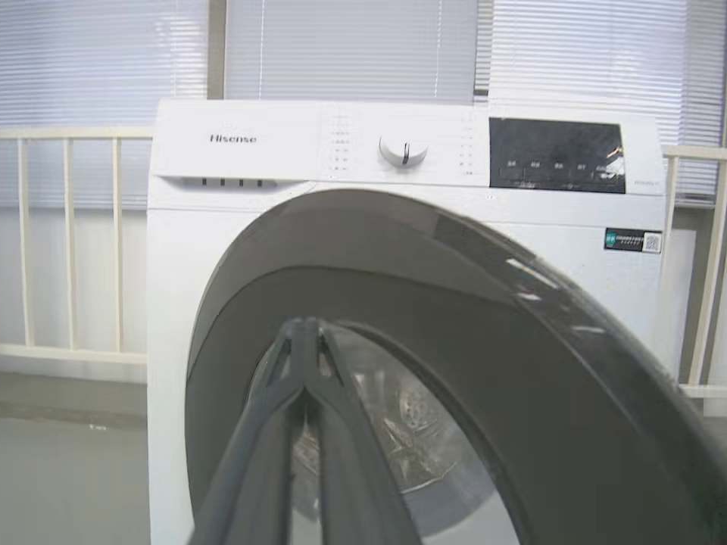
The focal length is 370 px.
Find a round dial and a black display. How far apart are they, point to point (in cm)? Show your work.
Round dial: at (404, 151), depth ≈ 38.8 cm
Black display: at (556, 155), depth ≈ 38.9 cm
Offset in the image plane ≈ 16.2 cm
Depth offset = 38.9 − 38.8 = 0.1 cm
Total distance = √(offset in the image plane² + depth offset²) = √(16.2² + 0.1²) = 16.2 cm
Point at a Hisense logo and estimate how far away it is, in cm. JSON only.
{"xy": [234, 139], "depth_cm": 41.0}
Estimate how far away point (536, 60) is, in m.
0.986
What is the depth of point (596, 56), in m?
0.982
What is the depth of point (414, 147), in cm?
39.0
